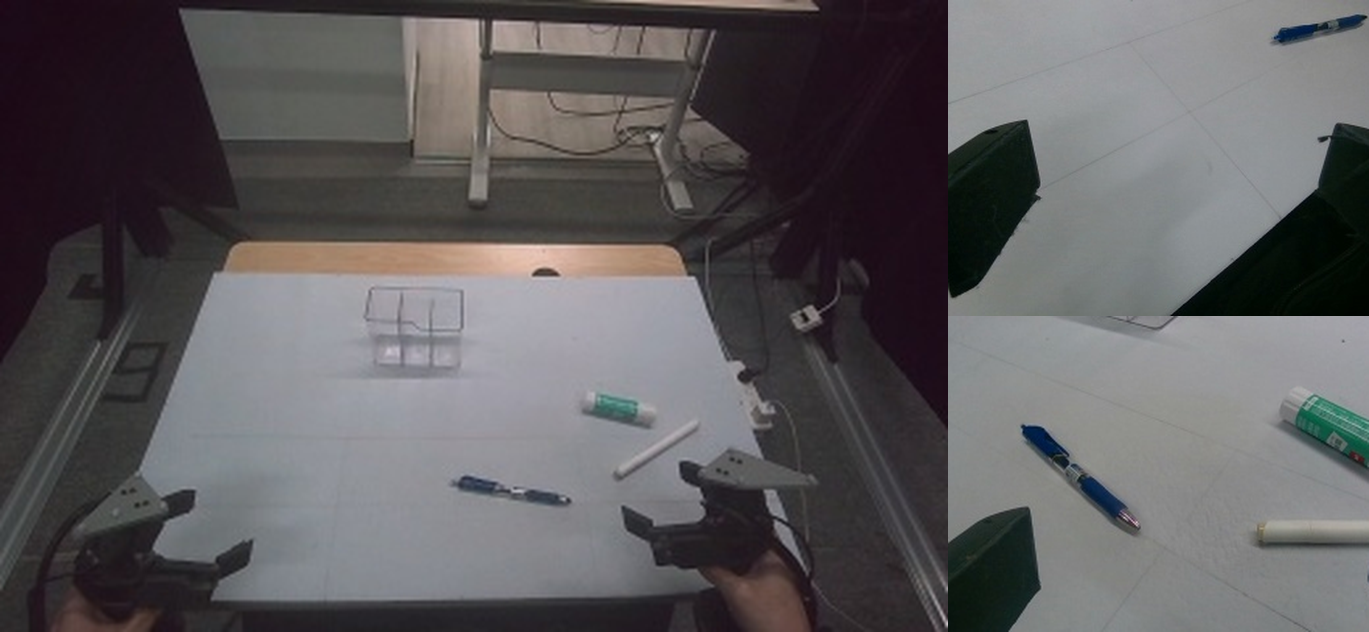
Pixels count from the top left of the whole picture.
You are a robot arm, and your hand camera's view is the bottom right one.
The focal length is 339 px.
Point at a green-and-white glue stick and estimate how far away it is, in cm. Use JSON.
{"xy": [1355, 433], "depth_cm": 21.4}
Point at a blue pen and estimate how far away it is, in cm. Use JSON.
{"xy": [1079, 477], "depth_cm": 23.8}
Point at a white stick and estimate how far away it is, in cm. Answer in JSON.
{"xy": [1315, 531], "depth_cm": 19.4}
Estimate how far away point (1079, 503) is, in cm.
23.5
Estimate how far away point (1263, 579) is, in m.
0.189
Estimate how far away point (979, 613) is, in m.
0.065
